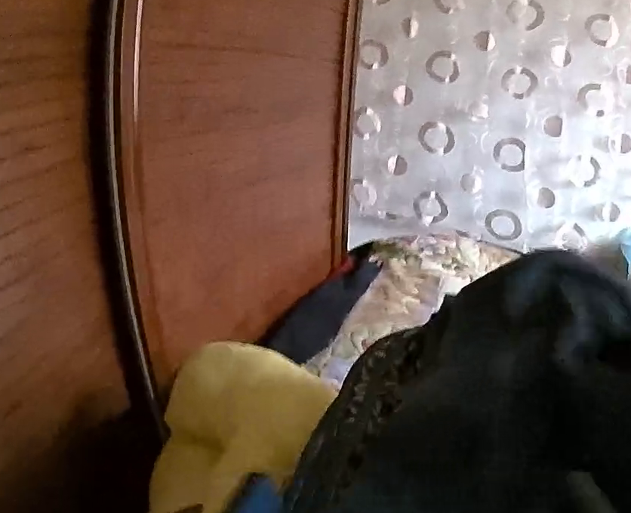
As for the yellow plush cushion @ (231, 415) and the point at (526, 171), the farther away is the point at (526, 171).
The point at (120, 314) sits 517 millimeters from the camera.
Measured from the camera, the point at (180, 7) is 497 millimeters away.
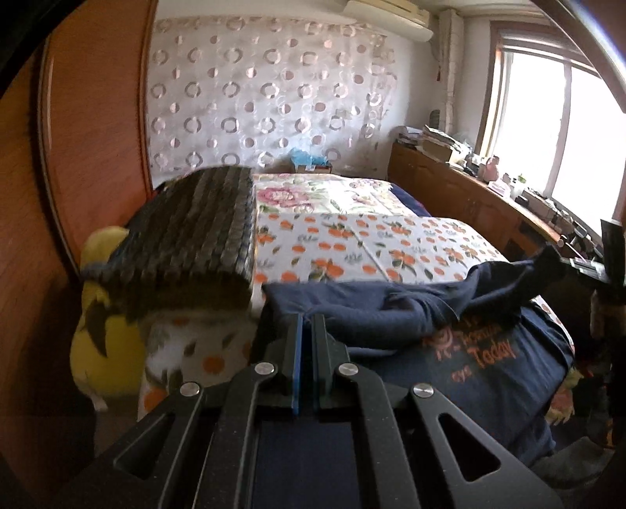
As for the yellow plush toy @ (106, 349) and the point at (167, 359), the farther away is the yellow plush toy @ (106, 349).
The point at (390, 440) sits 45 millimeters from the camera.
Measured from the camera, the dark ribbed cushion @ (196, 239) is 220 millimeters away.
